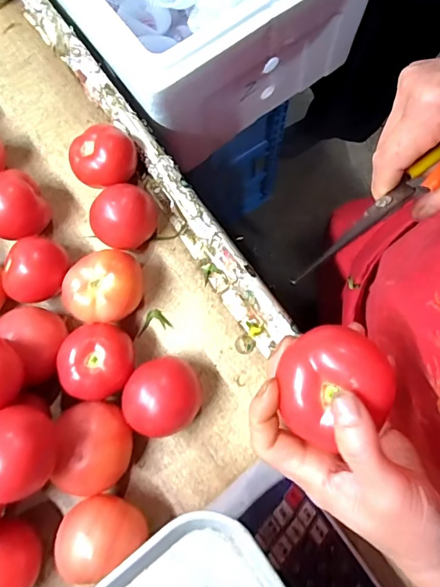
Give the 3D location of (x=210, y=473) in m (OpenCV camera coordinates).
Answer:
(-0.005, 0.161, 0.465)

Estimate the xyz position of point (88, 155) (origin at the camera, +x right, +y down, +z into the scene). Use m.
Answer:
(-0.131, -0.143, 0.455)

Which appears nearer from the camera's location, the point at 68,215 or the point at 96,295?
the point at 96,295

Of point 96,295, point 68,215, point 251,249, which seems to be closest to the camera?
point 96,295

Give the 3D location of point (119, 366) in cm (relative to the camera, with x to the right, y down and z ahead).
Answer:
(-8.7, 6.0, 43.8)

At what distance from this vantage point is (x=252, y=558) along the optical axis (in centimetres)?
35.4

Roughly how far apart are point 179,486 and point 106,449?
0.086m

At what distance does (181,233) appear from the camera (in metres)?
0.493

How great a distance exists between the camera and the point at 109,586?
1.157 feet

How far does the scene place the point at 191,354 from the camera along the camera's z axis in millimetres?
477

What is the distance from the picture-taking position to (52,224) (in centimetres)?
49.9

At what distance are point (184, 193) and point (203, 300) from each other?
0.374 feet

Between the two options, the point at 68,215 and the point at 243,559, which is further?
the point at 68,215

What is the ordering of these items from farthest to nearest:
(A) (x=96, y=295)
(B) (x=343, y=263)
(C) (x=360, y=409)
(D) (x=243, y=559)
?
(B) (x=343, y=263) → (A) (x=96, y=295) → (D) (x=243, y=559) → (C) (x=360, y=409)

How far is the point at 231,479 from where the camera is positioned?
1.520 feet

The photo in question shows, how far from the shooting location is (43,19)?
515mm

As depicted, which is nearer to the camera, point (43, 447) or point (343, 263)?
point (43, 447)

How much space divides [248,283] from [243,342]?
0.061 metres

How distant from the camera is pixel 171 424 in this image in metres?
0.429

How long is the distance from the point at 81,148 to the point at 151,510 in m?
0.349

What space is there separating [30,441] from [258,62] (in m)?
0.463

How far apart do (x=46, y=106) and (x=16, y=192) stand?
0.138 metres

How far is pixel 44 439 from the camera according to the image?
0.395 meters
